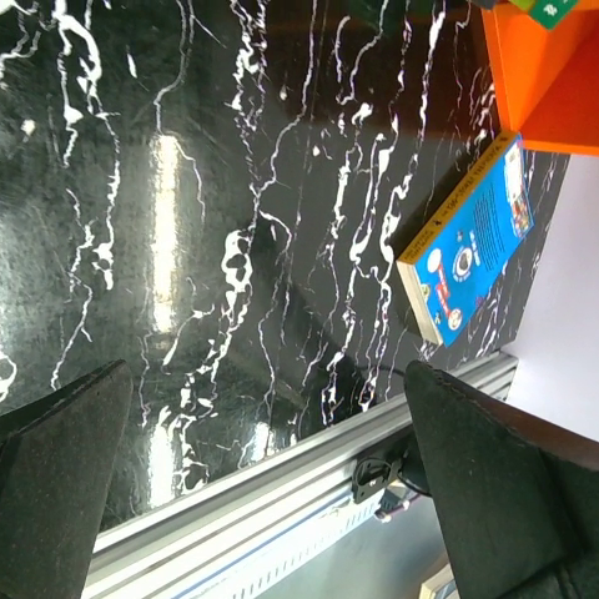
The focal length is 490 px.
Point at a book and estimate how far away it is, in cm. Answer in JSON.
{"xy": [454, 261], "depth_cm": 49.0}
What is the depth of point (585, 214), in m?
0.673
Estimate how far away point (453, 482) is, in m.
0.109
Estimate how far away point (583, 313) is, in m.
0.704
